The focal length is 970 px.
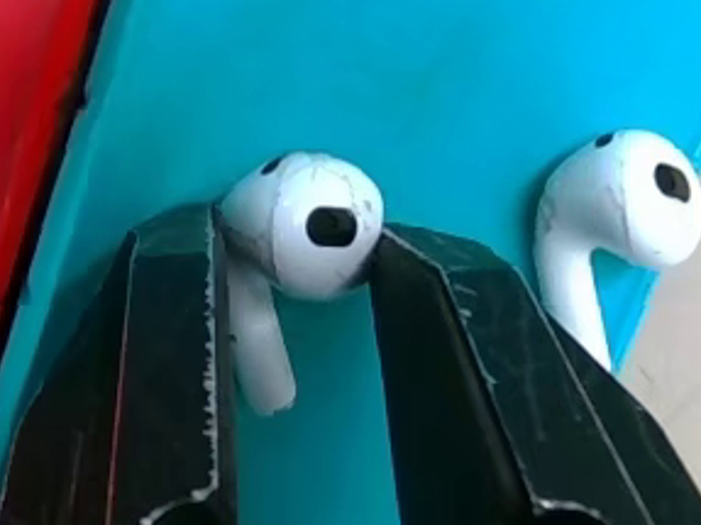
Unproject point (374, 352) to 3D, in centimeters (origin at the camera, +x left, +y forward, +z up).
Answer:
(-0.3, 11.6, -1.1)

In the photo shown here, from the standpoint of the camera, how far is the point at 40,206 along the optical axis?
94 millimetres

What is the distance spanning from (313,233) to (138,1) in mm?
29

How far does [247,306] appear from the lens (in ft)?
0.32

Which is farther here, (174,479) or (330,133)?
(330,133)

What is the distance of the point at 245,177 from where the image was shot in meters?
0.10

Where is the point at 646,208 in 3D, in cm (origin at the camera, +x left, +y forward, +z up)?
(-3.3, 11.2, 0.6)

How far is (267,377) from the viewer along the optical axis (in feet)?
0.32

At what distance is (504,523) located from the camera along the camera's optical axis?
6.5 cm

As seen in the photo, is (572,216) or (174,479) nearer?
(174,479)

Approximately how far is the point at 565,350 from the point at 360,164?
4.4 centimetres

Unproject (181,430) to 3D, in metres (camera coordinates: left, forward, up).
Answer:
(0.011, 0.064, -0.011)

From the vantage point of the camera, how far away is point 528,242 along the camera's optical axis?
12.3cm

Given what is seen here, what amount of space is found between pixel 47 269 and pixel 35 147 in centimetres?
1.2

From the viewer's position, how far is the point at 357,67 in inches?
4.32

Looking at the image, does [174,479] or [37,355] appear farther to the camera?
[37,355]

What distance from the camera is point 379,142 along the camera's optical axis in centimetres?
11.3

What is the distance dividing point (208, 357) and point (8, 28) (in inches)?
1.90

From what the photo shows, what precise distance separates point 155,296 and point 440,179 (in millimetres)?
50

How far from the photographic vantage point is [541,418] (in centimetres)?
6.9
